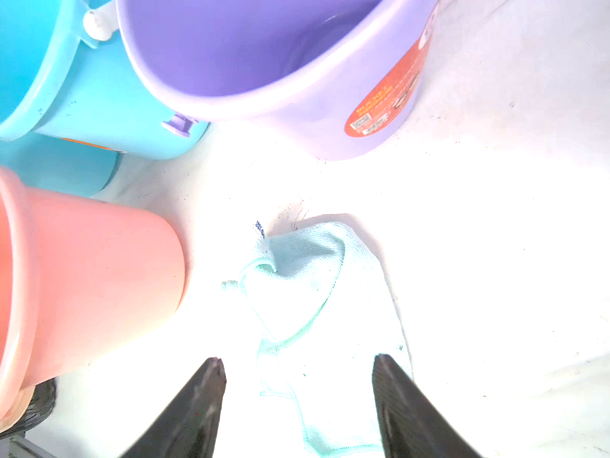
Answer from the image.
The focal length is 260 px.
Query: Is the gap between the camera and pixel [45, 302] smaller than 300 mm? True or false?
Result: true
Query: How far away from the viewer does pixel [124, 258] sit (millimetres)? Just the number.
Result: 268
